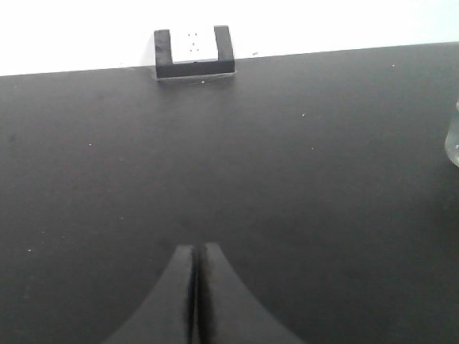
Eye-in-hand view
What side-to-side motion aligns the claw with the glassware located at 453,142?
Right 26.7 cm.
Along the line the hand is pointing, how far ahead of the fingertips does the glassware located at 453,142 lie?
~27.9 cm.
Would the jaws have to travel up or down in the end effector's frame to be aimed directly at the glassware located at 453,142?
Down.
